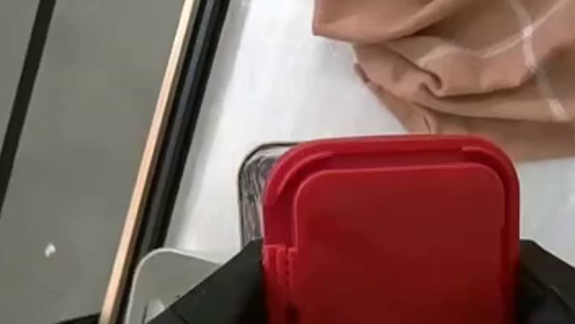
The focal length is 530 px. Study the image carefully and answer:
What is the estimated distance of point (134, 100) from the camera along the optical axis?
1651 millimetres

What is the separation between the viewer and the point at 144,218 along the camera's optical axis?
0.437 m

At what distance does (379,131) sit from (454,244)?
0.935 feet

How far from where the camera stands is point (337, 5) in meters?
0.336

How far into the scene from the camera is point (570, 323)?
0.236ft

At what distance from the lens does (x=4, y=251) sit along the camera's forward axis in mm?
1862

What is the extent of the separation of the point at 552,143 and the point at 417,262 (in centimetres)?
26.0

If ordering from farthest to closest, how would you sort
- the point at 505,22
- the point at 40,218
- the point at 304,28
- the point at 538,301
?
the point at 40,218 → the point at 304,28 → the point at 505,22 → the point at 538,301

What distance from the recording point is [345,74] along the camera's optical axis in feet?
1.263

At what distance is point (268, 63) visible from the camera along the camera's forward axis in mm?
415

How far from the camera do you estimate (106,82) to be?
171.1 cm

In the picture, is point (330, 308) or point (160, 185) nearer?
point (330, 308)

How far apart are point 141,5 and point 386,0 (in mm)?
1481

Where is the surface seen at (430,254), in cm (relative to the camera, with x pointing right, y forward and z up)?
(2.4, 8.8, -1.6)

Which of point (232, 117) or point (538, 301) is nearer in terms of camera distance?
point (538, 301)

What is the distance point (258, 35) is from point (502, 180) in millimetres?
351

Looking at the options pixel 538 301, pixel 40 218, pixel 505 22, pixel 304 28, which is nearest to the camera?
pixel 538 301

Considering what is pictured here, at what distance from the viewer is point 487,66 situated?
0.304m

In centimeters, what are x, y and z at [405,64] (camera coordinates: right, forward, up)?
(7.6, 33.4, 6.2)

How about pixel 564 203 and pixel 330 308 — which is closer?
pixel 330 308

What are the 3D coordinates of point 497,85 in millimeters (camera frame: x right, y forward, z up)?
(122, 297, 44)

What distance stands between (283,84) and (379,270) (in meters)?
0.329

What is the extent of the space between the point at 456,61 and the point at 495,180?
9.33 inches
